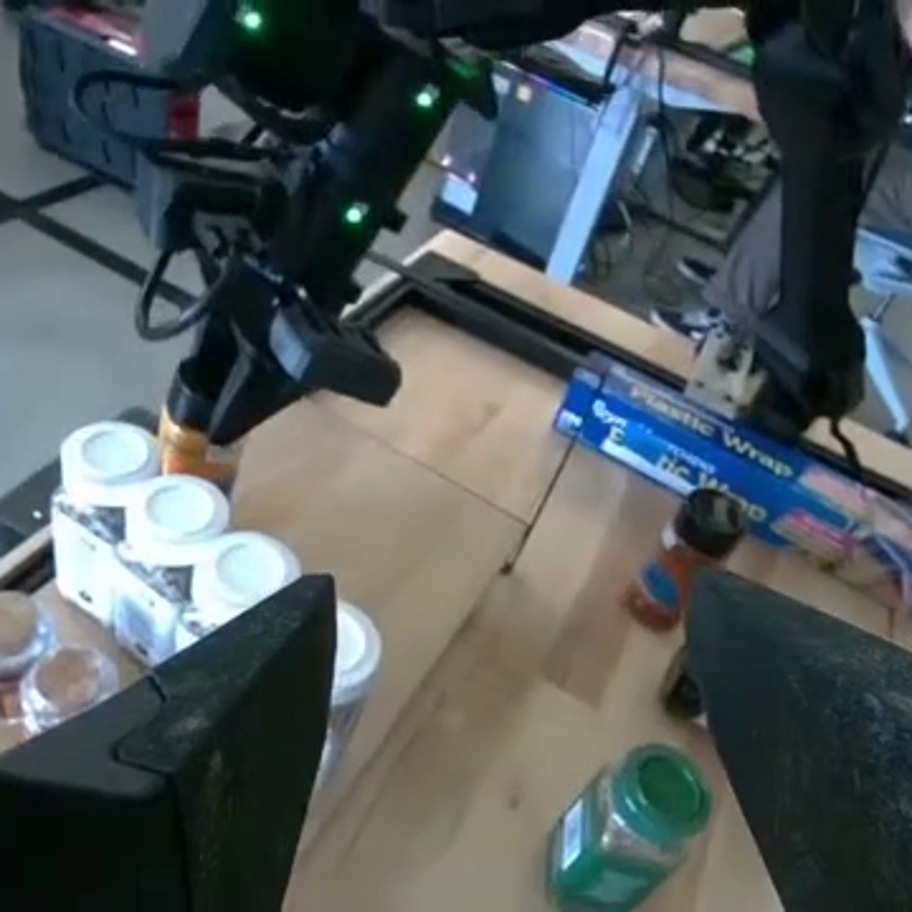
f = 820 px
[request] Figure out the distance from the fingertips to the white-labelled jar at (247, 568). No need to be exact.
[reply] about 26 cm
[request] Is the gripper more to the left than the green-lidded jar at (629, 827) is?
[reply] yep
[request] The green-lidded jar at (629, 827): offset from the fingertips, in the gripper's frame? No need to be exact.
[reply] 8 cm right, 23 cm down, 20 cm forward
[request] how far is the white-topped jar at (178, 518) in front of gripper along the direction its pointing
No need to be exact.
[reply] about 23 cm
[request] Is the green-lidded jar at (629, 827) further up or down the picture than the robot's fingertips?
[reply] down
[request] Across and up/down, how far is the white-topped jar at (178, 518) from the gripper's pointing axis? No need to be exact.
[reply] 12 cm left, 9 cm down
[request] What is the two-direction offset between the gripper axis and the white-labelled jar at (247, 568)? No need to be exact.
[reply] 9 cm left, 11 cm down
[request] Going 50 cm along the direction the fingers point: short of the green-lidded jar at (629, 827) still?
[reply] nope
